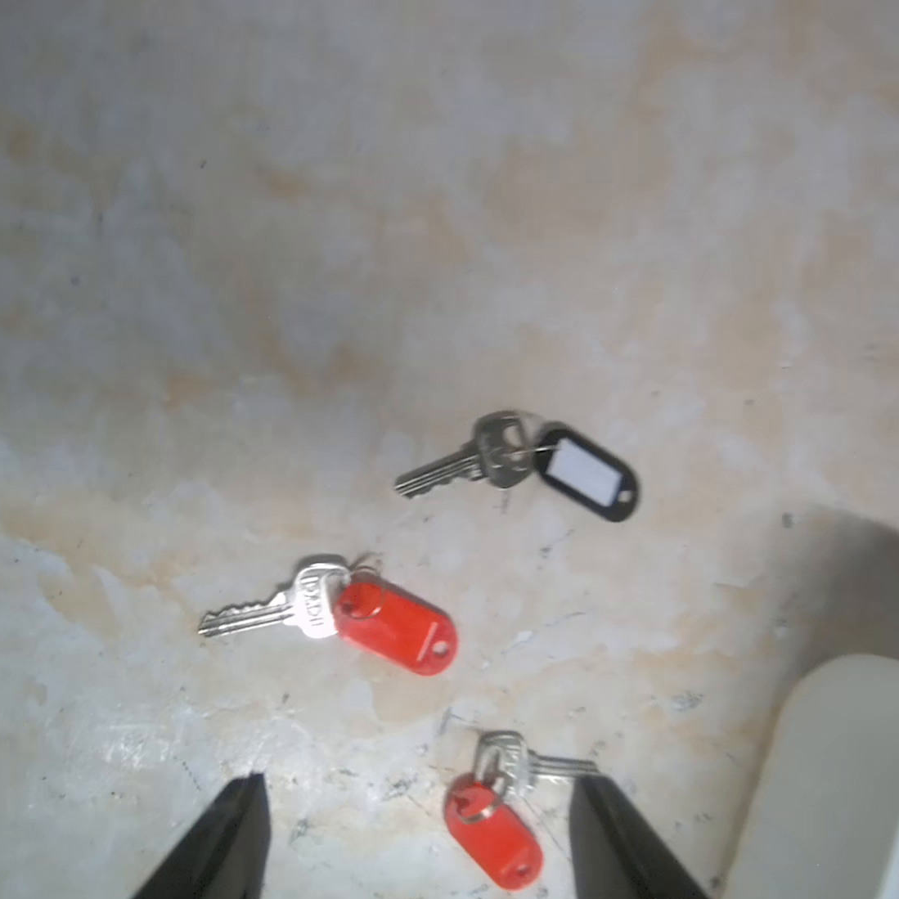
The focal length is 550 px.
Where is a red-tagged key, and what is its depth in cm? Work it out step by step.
Location: (484, 823)
Edge pixels: (469, 854), (514, 812)
Size in the image = √((514 - 469)² + (854 - 812)²) = 62 px
Physical size ≈ 2.2 cm
Depth = focal length · physical size / size in the image = 550 · 2.2 / 62 = 19.5 cm
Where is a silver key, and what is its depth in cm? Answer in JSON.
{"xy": [304, 604], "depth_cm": 19.1}
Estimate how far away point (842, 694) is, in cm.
21.8
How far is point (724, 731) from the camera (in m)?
0.233
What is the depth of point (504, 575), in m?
0.208
